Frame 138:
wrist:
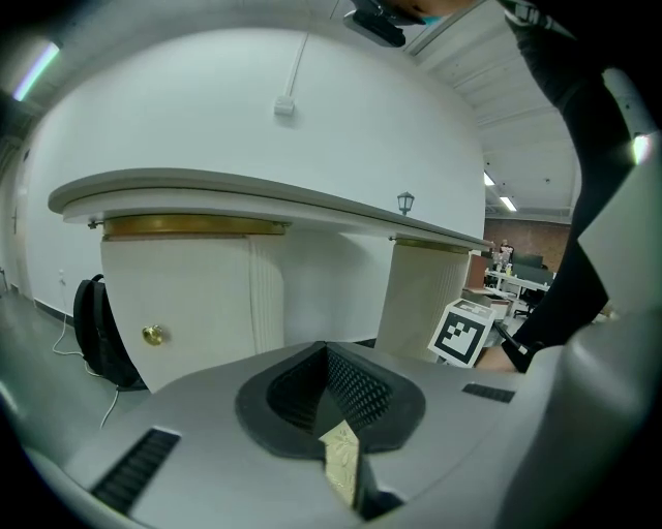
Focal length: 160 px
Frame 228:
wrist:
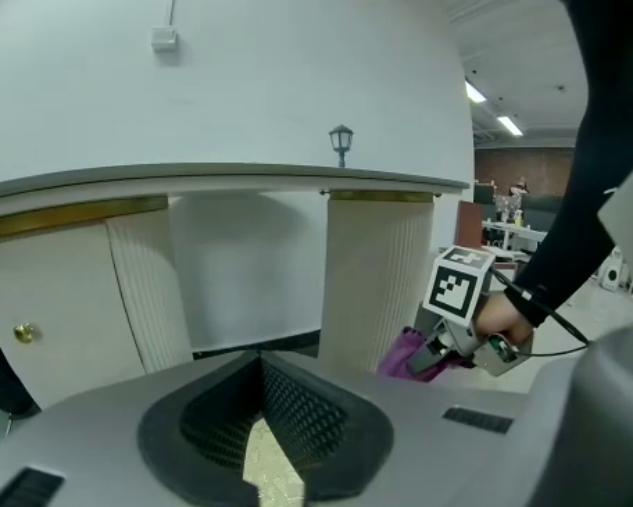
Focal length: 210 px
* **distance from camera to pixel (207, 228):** 66.1 cm
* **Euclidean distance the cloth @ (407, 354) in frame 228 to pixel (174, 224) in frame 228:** 73.7 cm
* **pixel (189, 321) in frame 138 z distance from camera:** 15.3 cm
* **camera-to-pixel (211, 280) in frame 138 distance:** 16.7 cm
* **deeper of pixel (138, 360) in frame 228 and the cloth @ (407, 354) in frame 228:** the cloth @ (407, 354) in frame 228
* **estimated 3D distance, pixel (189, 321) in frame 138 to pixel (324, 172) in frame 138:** 73.8 cm
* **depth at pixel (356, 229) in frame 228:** 50.1 cm
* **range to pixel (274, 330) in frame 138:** 30.4 cm
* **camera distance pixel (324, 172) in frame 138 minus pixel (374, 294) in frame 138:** -22.0 cm
